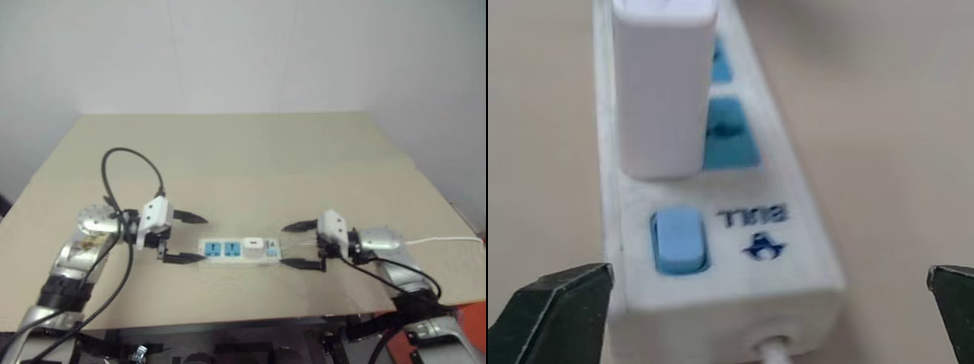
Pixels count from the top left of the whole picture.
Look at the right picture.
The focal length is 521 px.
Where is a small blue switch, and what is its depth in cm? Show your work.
Location: (679, 241)
Opposite edges: (653, 243), (706, 237)
Size in pixels = √((706 - 653)² + (243 - 237)²) = 53 px
Physical size ≈ 1.3 cm
Depth = focal length · physical size / size in pixels = 521 · 1.3 / 53 = 12.8 cm
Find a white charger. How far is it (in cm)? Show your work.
Location: (660, 59)
Opposite edges: (614, 62), (711, 59)
Size in pixels = √((711 - 614)² + (62 - 59)²) = 97 px
Physical size ≈ 2.3 cm
Depth = focal length · physical size / size in pixels = 521 · 2.3 / 97 = 12.4 cm
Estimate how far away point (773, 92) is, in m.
0.21
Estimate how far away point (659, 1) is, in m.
0.12
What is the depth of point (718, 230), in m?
0.13
